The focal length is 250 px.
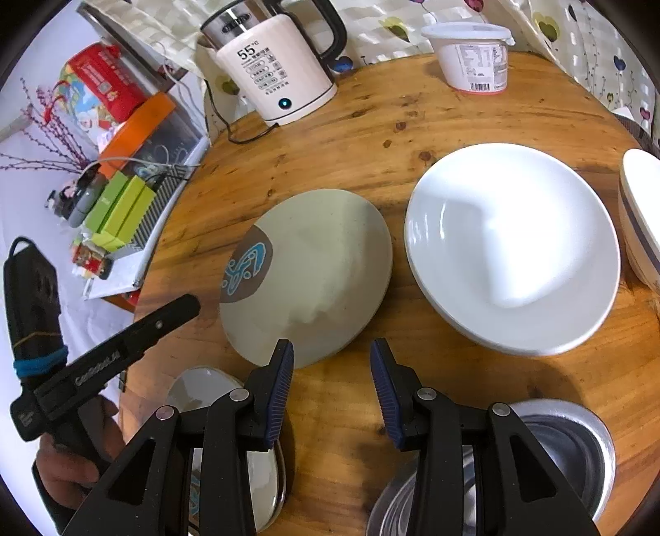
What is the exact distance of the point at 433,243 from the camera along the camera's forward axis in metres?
0.11

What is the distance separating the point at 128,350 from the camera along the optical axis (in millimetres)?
104

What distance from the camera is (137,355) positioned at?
109 millimetres

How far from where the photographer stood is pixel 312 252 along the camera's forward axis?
0.20m

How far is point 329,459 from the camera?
134 mm

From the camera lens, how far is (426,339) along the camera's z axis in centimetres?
14.3

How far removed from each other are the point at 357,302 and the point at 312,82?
1.167 feet

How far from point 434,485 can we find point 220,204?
0.37 m

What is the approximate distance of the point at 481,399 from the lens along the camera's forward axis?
11.3 cm

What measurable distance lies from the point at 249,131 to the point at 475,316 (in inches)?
19.80

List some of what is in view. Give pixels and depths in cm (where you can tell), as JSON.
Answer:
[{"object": "electric kettle", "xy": [276, 66], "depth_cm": 26.4}, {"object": "white tub", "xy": [474, 57]}, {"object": "beige bowl", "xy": [262, 484]}]

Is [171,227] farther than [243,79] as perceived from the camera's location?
Yes

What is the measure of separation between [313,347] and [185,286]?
0.706 ft

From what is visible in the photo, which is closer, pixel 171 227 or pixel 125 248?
pixel 171 227

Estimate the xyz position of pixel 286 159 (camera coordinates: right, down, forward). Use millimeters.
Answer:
(-55, -156, 298)

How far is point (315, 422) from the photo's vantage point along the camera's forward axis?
149mm

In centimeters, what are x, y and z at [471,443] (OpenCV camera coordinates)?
(4.8, 5.6, 6.3)

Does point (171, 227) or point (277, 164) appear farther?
point (171, 227)
